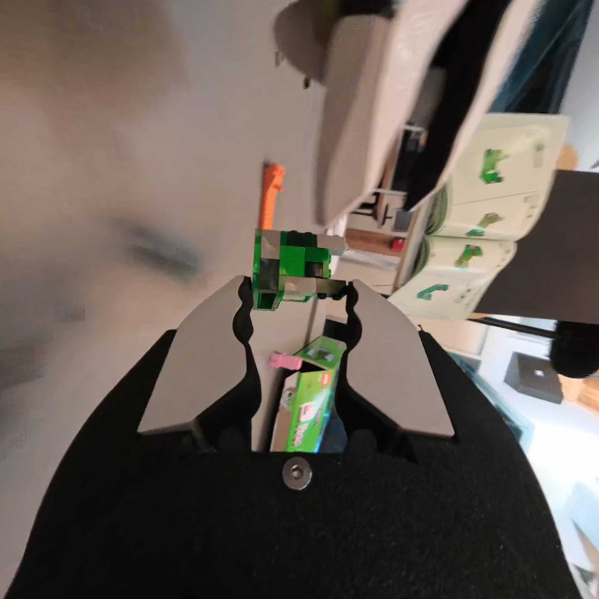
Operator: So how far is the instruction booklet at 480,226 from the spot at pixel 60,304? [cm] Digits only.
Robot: 52.1
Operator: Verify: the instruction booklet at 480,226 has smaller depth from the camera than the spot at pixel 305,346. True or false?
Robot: True.
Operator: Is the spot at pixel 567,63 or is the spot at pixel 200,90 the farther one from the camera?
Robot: spot at pixel 567,63
